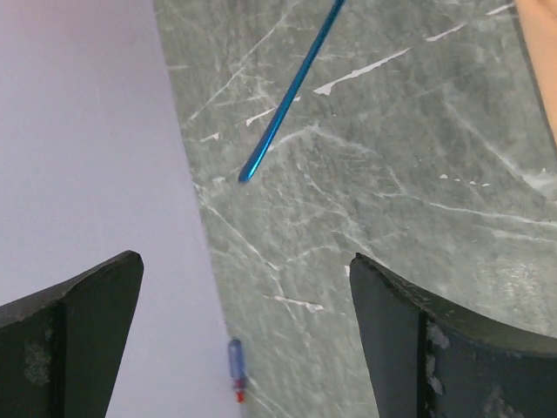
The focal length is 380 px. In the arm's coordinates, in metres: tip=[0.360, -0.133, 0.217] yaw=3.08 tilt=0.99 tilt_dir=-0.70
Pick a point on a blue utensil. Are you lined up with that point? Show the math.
Blue utensil: at (298, 78)
Going straight down, the gripper lands at: (473, 174)
Gap right in the image ≈ -0.177 m
Gap up in the image ≈ 0.061 m
Image right, in the arm's axes = (cos(yaw), sin(yaw)) = (cos(3.08), sin(3.08)) = (-0.998, 0.062)
Image up, in the arm's axes = (-sin(yaw), cos(yaw)) = (-0.062, -0.998)
Move = gap right × image right + gap up × image up = -0.177 × (-0.998, 0.062) + 0.061 × (-0.062, -0.998) = (0.173, -0.072) m
Target = tip + move = (0.360, -0.133) + (0.173, -0.072) = (0.533, -0.205) m
Length of the move = √(0.173² + (-0.072)²) = 0.187 m
Lined up (within 0.02 m)? 0.187 ≥ 0.02, so no
